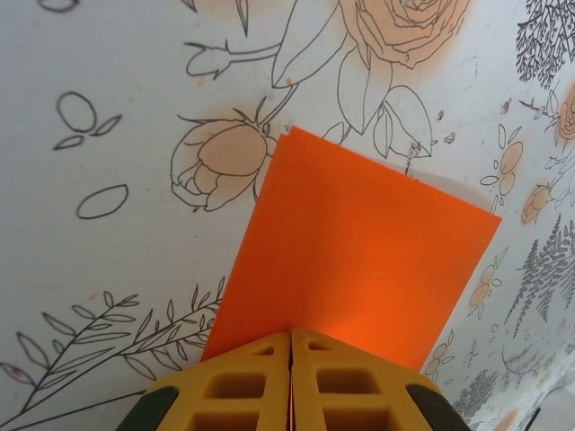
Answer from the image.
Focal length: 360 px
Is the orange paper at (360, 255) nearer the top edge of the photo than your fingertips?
Yes.
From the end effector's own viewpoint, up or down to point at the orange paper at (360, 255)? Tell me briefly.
Should be up.
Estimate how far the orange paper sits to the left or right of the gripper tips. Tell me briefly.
0.7 inches right, roughly.
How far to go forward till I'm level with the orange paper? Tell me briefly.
0.4 inches more.
